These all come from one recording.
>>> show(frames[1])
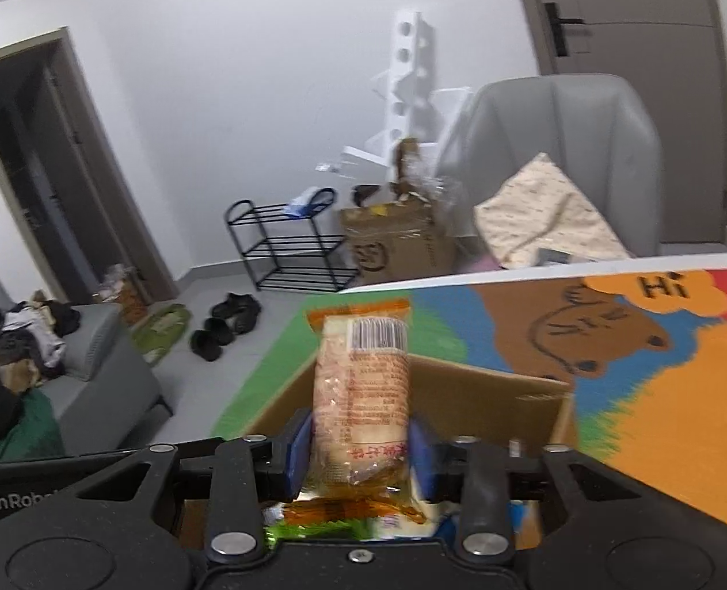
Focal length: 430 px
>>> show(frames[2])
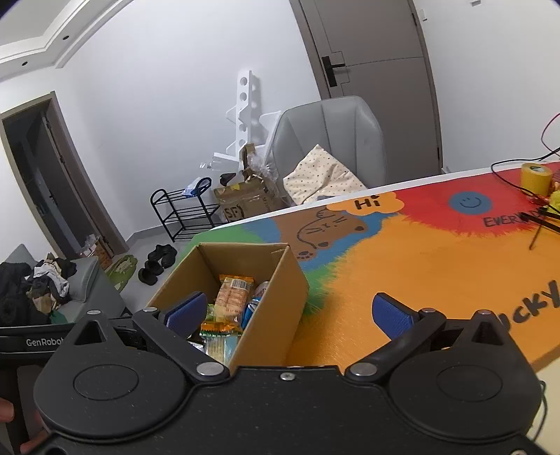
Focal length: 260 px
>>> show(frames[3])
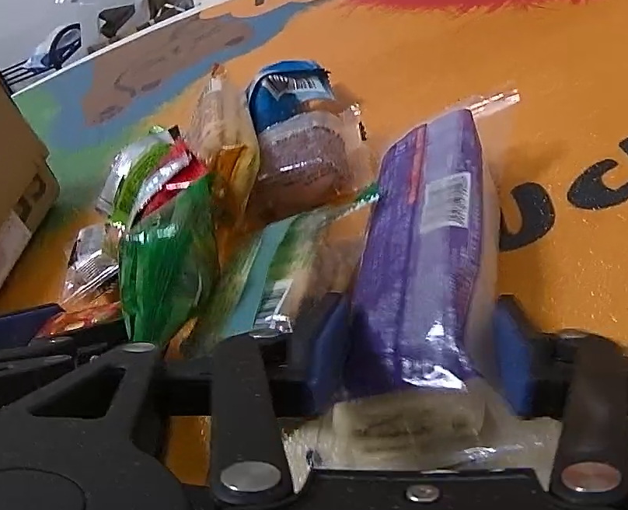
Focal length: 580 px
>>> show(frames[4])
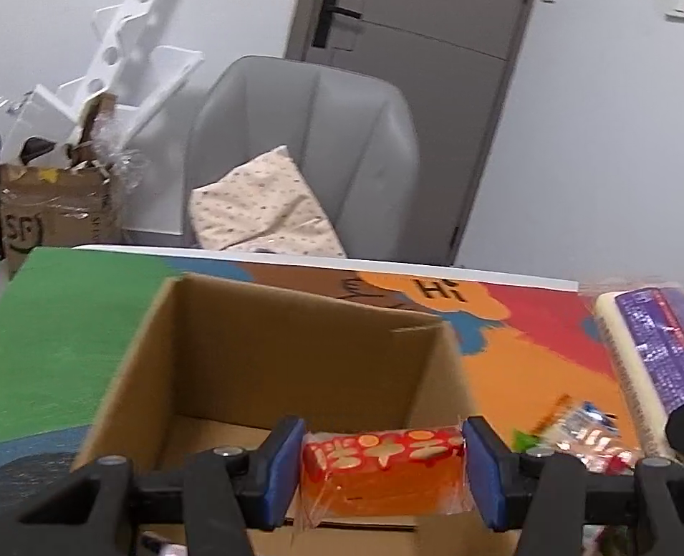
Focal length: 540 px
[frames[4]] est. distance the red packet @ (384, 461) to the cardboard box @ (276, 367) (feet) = 0.6
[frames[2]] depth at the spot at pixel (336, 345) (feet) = 1.0
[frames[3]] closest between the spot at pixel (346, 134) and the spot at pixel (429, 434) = spot at pixel (429, 434)
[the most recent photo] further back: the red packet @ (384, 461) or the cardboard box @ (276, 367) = cardboard box
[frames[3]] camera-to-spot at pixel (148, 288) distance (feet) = 0.5
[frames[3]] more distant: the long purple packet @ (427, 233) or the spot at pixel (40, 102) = spot at pixel (40, 102)
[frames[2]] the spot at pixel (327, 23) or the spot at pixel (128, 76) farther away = spot at pixel (128, 76)
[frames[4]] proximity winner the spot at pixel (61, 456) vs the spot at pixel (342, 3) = spot at pixel (61, 456)
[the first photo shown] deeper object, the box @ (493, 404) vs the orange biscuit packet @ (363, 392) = box
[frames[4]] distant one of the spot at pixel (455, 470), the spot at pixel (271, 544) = spot at pixel (271, 544)
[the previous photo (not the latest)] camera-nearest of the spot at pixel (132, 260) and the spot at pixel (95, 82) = spot at pixel (132, 260)
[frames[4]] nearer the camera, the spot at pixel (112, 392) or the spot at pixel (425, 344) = spot at pixel (112, 392)
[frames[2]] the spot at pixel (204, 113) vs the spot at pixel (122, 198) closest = spot at pixel (204, 113)
